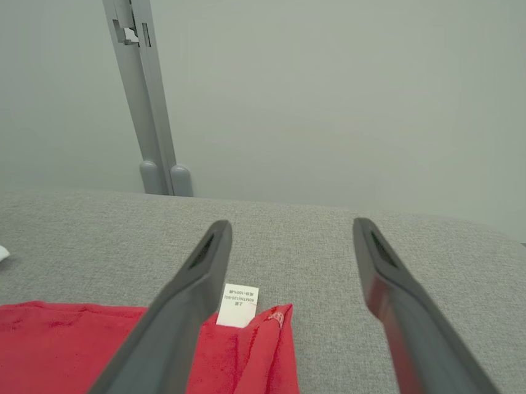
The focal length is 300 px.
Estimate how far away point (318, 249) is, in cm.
30.0
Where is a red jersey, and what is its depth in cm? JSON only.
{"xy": [40, 358], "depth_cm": 18.7}
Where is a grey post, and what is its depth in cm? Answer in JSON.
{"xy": [139, 88], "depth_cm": 56.5}
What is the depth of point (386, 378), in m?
0.204
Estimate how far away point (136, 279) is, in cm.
24.9
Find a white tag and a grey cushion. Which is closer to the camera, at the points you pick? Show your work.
White tag: at (239, 305), depth ~ 22.8 cm
Grey cushion: at (440, 279), depth ~ 28.3 cm
Depths: 22.8 < 28.3
Closer to the camera: white tag
